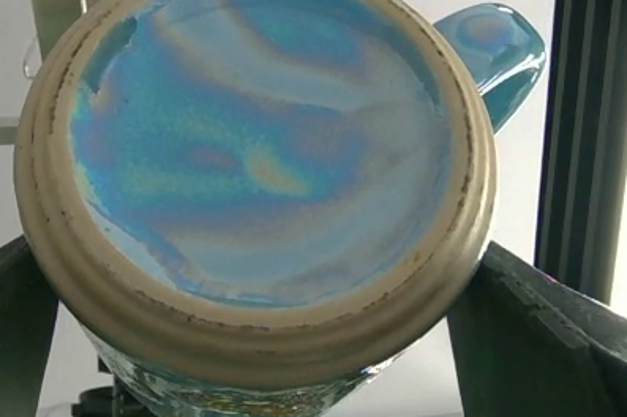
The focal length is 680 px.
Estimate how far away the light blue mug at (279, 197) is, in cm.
10.4
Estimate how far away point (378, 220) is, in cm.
10.4
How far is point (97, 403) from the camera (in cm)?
59.4
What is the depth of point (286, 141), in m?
0.112
